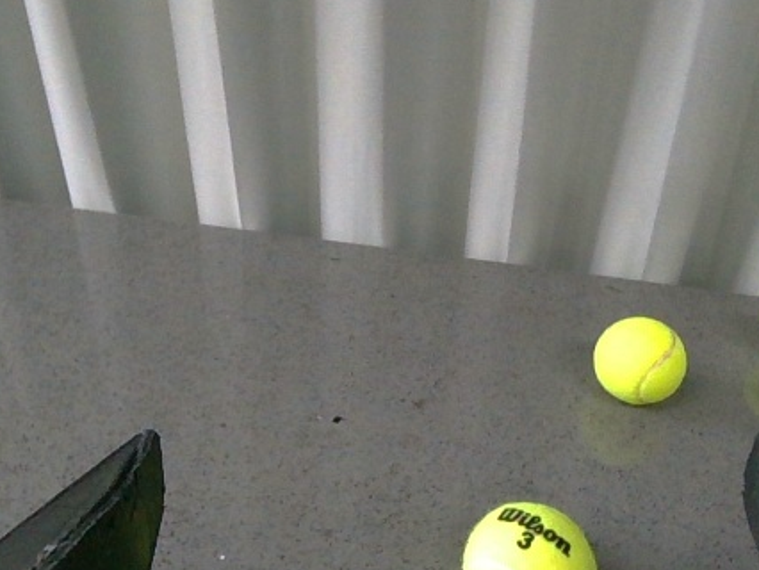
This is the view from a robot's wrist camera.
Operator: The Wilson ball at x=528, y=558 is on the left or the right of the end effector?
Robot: right
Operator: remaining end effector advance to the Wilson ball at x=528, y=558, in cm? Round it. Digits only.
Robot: 17
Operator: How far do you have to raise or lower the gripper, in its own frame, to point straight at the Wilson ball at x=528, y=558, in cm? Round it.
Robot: 22 down
